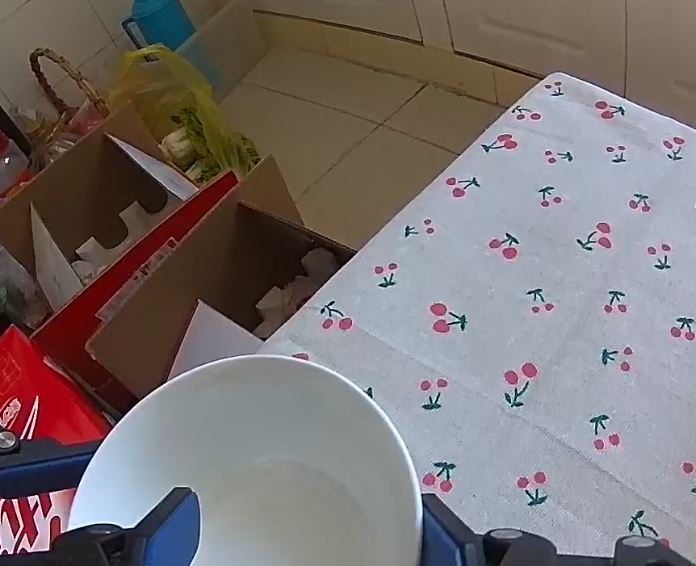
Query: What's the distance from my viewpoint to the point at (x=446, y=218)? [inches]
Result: 10.7
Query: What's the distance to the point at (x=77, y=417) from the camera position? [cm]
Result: 43.6
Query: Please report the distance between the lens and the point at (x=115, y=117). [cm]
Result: 85.9
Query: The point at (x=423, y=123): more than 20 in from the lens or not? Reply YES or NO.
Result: YES.
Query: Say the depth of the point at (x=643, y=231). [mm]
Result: 242
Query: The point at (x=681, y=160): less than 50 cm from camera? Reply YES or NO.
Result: YES.
